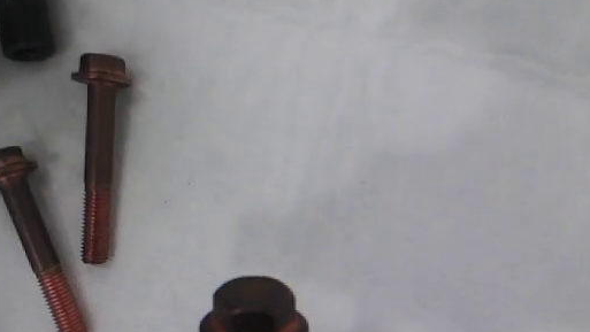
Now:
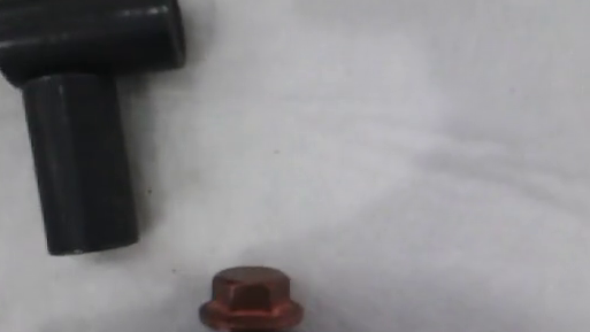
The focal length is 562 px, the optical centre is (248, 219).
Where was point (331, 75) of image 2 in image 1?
out of view
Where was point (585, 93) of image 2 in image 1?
out of view
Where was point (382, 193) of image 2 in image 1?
[194, 23]
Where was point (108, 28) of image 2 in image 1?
out of view
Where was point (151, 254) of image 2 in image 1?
[64, 65]
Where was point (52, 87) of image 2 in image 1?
out of view
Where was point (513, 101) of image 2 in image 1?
out of view
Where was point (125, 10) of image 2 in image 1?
out of view
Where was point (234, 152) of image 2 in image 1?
[108, 2]
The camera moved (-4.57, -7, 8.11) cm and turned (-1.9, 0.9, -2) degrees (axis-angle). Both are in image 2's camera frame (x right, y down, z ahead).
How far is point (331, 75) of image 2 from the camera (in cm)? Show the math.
Match in image 1: out of view, so can't triangulate
Depth by eye ≈ 11.0 cm
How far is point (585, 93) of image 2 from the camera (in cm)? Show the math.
Match in image 1: out of view, so can't triangulate
Depth by eye ≈ 10.8 cm
